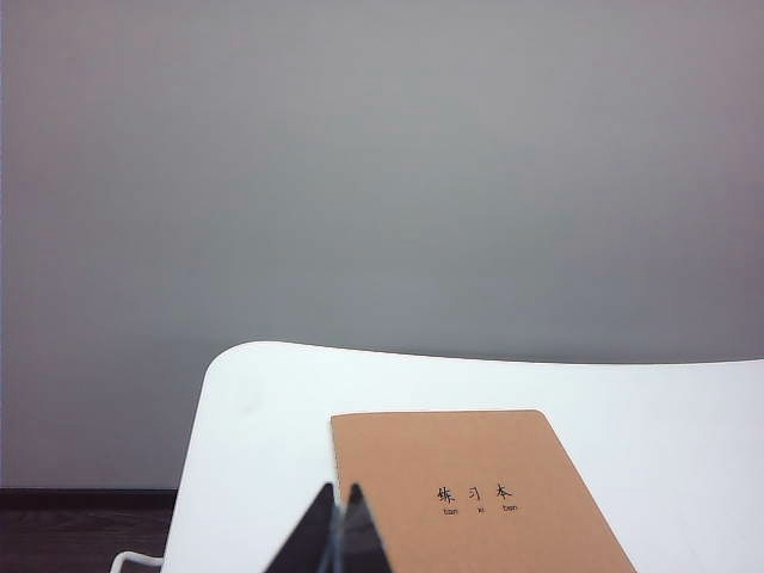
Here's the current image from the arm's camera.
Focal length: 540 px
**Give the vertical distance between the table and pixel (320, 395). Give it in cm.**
0.0 cm

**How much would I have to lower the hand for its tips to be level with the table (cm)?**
22.4 cm

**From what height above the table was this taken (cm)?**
30.5 cm

